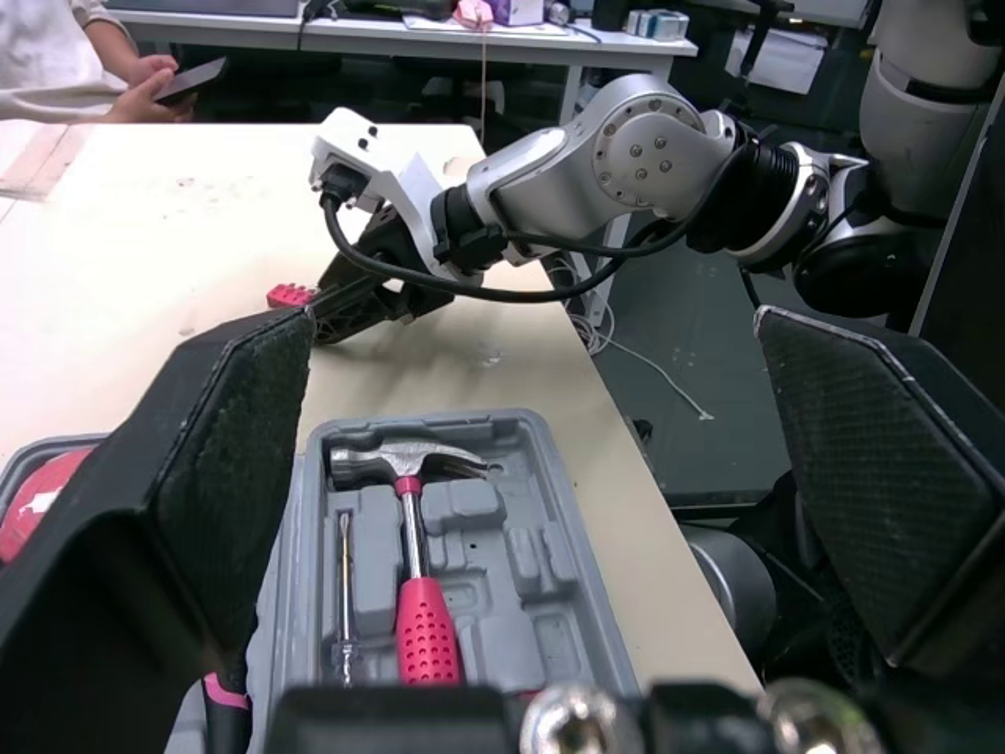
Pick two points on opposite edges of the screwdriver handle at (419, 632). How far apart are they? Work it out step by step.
True size ≈ 2.2 cm
Edges: (395, 635), (453, 629)
Apparent size = √((453 − 395)² + (635 − 629)²) = 58 px
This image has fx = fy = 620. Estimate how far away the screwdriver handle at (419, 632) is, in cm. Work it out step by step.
Distance = focal length × true size ÷ apparent size = 620 × 2.2 ÷ 58 = 23.5 cm
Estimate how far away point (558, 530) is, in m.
0.28
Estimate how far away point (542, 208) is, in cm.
32.3
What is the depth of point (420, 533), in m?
0.27
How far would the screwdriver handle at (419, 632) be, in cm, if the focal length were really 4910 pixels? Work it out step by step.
Distance = focal length × true size ÷ apparent size = 4910 × 2.2 ÷ 58 = 186.2 cm
